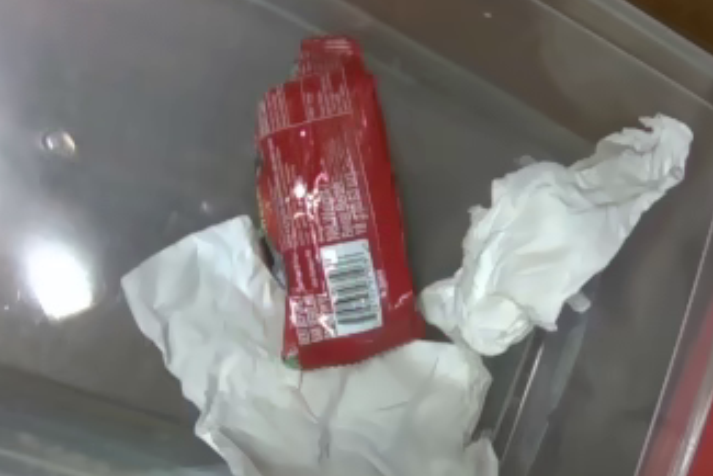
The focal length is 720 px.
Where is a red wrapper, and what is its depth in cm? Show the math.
Location: (325, 191)
Opposite edges: (298, 59), (357, 360)
Apparent span = √((357 − 298)² + (360 − 59)²) = 307 px
Physical span ≈ 11.3 cm
Depth = focal length × physical span ÷ apparent span = 720 × 11.3 ÷ 307 = 26.5 cm
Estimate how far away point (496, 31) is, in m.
0.26
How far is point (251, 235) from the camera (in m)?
0.25
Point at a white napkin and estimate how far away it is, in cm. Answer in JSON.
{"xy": [345, 435], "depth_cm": 26.1}
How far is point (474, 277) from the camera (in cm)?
27.7
